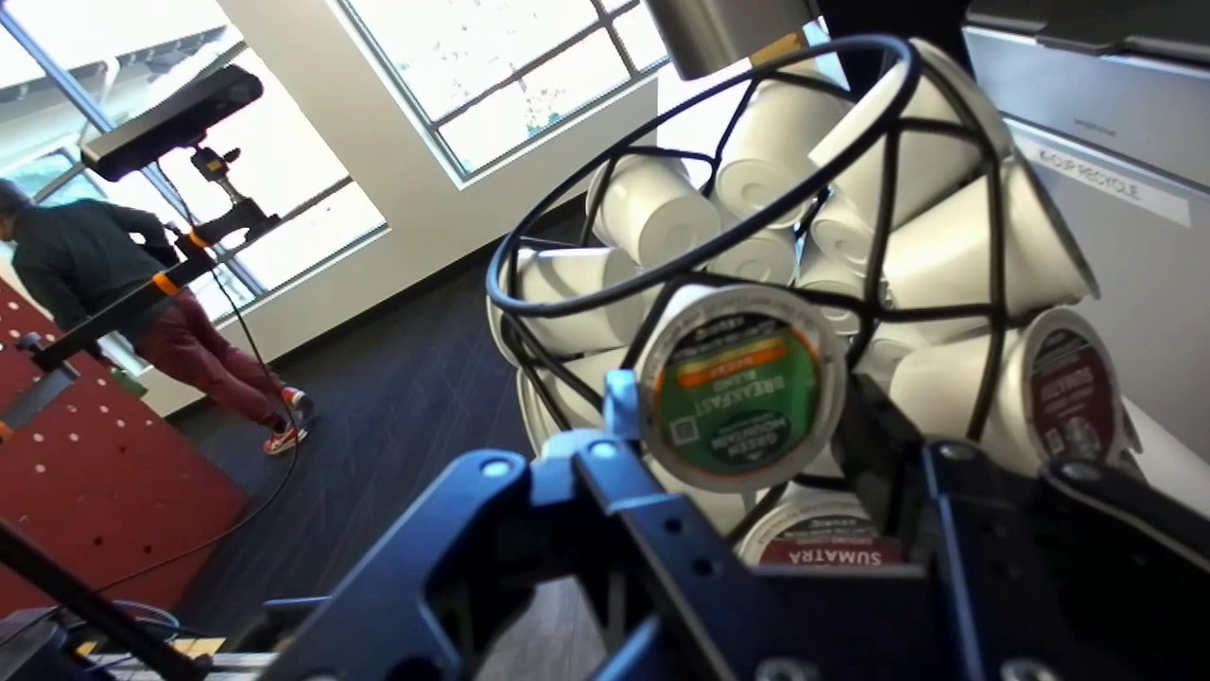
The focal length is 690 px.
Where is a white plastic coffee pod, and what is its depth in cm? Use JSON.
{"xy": [741, 392], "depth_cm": 15.9}
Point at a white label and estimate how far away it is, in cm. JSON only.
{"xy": [1107, 180], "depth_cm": 28.6}
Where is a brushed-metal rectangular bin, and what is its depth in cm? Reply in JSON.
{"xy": [1152, 312], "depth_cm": 30.3}
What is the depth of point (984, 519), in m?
0.10
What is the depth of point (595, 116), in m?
3.91
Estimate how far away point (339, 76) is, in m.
3.88
